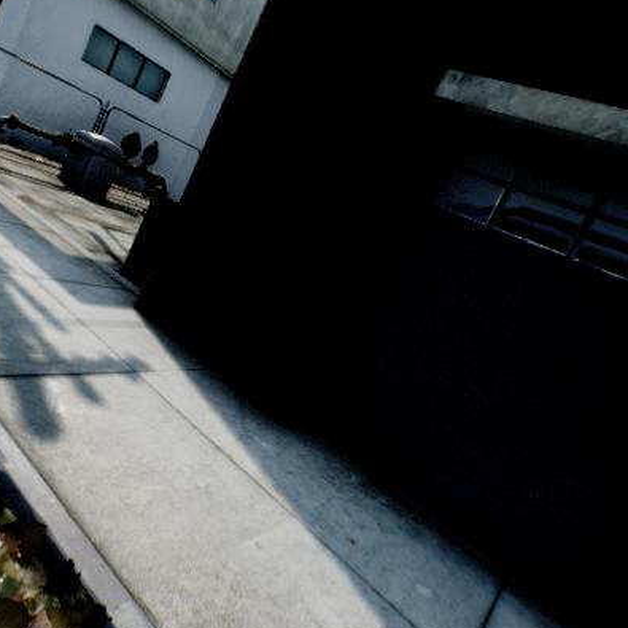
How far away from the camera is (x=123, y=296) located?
19.0 ft

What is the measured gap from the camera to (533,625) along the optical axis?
3600mm

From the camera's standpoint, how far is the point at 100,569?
223 cm

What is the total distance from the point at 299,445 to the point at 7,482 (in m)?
2.38

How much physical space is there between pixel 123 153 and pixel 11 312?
378 inches

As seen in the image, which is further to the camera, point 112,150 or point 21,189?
point 112,150

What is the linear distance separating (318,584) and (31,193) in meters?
8.57

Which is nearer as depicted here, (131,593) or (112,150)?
(131,593)

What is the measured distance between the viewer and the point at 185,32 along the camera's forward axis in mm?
14802

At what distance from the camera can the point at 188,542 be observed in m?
2.66

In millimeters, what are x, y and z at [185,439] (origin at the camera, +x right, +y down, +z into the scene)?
(-917, 868, 3565)

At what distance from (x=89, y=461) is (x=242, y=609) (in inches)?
45.1

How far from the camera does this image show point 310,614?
2.64 metres

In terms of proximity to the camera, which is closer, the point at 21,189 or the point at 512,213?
the point at 512,213

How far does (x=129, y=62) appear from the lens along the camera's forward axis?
14.2 meters

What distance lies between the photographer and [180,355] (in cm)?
496

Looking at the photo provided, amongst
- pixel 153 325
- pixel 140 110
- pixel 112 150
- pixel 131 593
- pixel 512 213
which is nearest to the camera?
pixel 131 593

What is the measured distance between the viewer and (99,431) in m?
3.14

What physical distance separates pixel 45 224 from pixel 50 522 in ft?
19.6

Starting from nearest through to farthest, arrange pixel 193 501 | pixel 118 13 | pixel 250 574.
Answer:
pixel 250 574 → pixel 193 501 → pixel 118 13

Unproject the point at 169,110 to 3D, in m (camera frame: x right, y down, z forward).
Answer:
(-4.77, -6.68, 15.87)

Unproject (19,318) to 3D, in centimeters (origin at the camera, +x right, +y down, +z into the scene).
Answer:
(-243, 3, 401)

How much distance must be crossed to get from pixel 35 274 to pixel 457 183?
427cm
